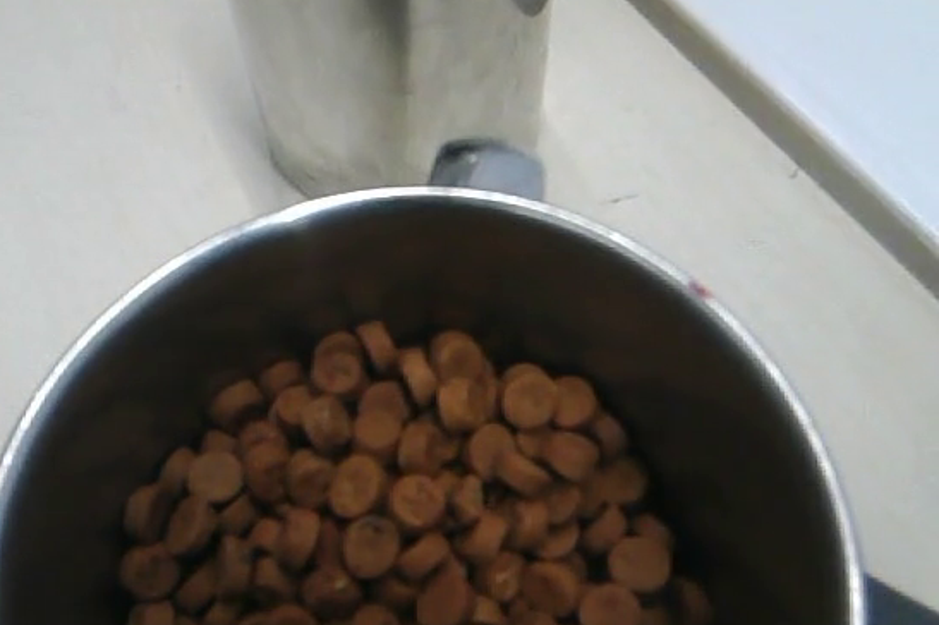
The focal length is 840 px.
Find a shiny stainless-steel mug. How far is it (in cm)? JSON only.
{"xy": [368, 78], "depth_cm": 19.7}
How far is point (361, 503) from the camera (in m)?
0.093
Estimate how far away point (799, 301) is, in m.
0.210
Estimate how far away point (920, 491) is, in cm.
18.4
